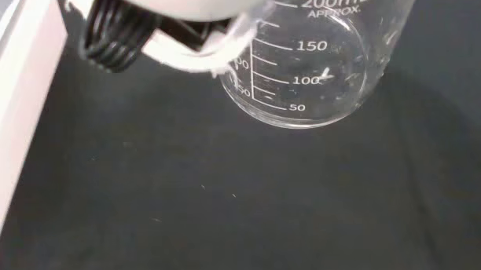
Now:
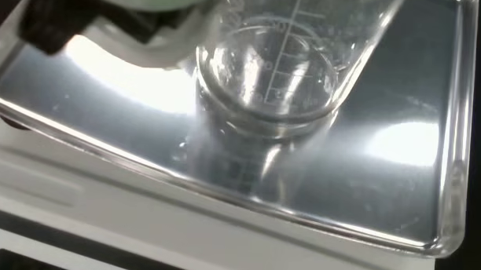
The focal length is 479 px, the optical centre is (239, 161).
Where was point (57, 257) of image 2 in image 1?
out of view
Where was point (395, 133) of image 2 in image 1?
out of view
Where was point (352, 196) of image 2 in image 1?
out of view
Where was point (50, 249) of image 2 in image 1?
out of view
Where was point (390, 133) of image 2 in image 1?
out of view
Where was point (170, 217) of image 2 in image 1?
out of view
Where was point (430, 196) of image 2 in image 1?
out of view
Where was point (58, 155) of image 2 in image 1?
out of view
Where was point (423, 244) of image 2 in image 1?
out of view
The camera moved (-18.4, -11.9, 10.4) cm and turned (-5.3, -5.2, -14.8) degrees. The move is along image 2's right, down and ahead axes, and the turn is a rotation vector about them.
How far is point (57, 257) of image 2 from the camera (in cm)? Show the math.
In image 1: out of view, so can't triangulate
Estimated depth ≈ 17.5 cm
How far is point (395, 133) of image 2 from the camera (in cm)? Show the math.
In image 1: out of view, so can't triangulate
Estimated depth ≈ 19.4 cm
